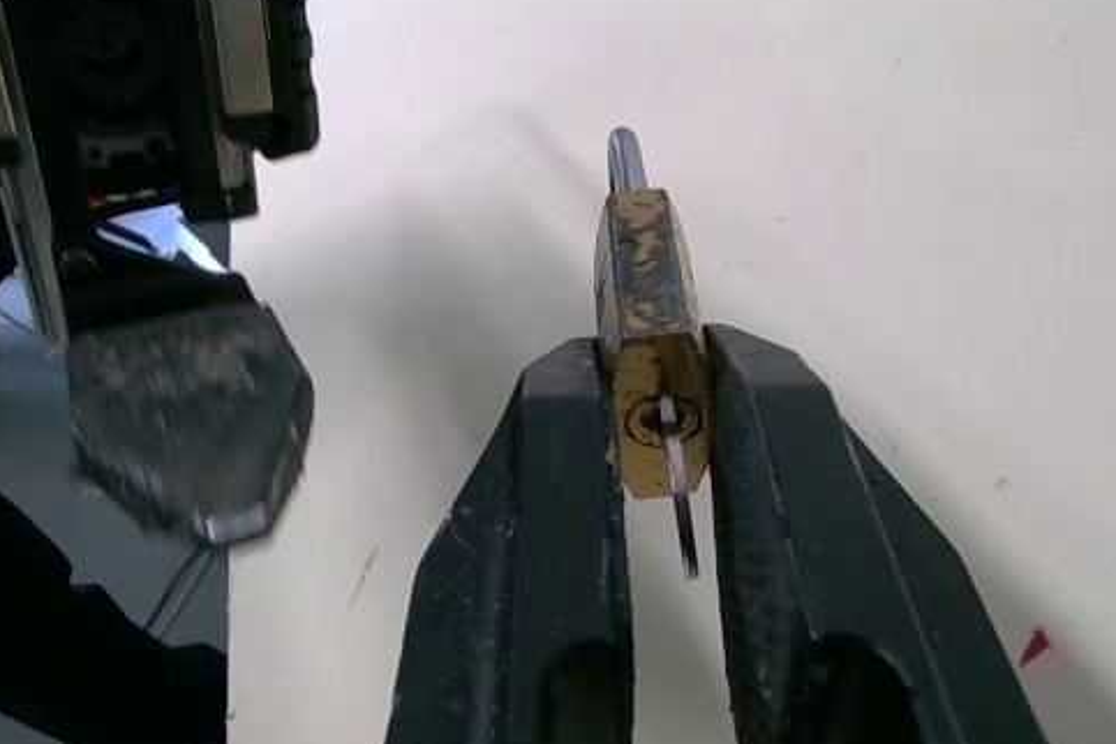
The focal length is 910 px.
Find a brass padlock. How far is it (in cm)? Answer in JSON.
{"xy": [645, 333], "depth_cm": 8.9}
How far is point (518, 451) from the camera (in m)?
0.076
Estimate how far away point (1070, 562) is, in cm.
14.6
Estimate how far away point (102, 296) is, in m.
0.142
